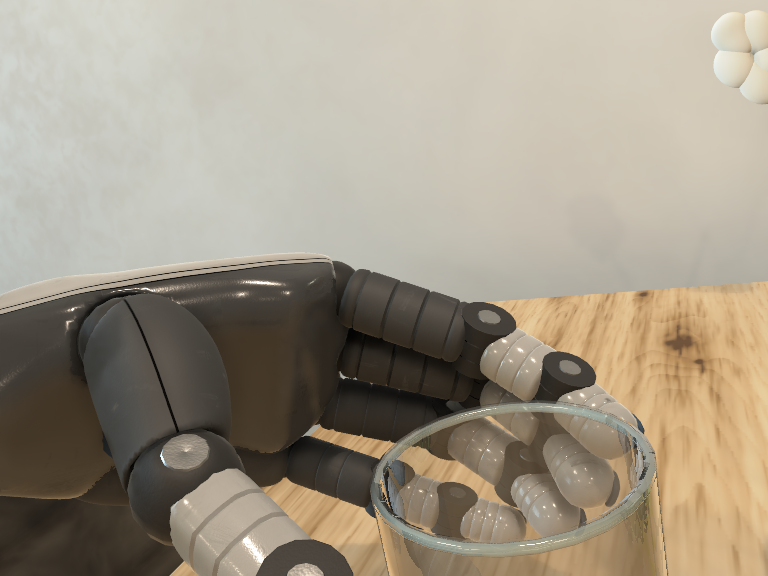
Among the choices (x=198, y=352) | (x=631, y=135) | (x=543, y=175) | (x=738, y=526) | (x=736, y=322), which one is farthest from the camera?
(x=543, y=175)

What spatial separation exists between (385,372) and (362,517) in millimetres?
152

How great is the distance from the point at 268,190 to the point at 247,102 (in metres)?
0.122

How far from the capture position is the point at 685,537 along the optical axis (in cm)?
33.2

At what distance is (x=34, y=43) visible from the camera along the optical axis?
3.441 feet

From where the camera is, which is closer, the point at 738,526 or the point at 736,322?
the point at 738,526

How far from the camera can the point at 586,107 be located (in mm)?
774

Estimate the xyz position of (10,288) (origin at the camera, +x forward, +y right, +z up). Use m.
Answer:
(1.228, -0.669, -0.001)

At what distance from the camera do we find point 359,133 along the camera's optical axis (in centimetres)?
88.8

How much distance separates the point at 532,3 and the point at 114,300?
2.209 ft

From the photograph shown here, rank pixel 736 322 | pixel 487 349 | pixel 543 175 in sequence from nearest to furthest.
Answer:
pixel 487 349, pixel 736 322, pixel 543 175

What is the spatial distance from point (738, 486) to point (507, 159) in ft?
1.744

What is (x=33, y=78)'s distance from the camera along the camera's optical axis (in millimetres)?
1069

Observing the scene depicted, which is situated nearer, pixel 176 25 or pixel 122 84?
pixel 176 25

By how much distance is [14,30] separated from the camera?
3.466 feet

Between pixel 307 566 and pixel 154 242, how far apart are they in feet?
3.203

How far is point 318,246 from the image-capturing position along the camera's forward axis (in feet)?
3.149

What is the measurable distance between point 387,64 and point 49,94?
0.569 meters

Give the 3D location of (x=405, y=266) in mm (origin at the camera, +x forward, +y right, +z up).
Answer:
(917, 29, 29)

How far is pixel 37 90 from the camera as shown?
1.073 m

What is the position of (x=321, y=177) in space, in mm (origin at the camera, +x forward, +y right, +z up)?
(927, -85, 149)

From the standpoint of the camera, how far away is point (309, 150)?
36.32 inches

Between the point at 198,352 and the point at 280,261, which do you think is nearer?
the point at 198,352
